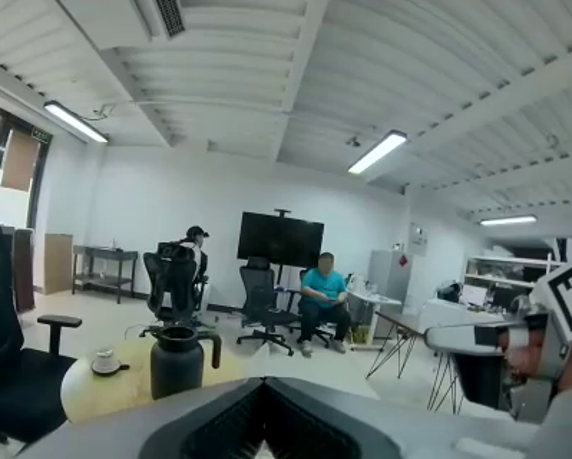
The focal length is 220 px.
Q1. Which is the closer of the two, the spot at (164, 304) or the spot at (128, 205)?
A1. The spot at (164, 304)

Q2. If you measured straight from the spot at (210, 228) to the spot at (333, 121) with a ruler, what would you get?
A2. 2.46 metres

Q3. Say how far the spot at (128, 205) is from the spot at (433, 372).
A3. 5.40 metres

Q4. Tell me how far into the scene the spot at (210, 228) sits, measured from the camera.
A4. 3.53 metres

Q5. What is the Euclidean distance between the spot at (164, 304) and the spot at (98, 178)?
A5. 3.23 metres

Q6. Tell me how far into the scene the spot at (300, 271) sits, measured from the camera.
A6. 3.29 metres

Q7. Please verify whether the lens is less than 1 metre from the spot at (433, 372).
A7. No

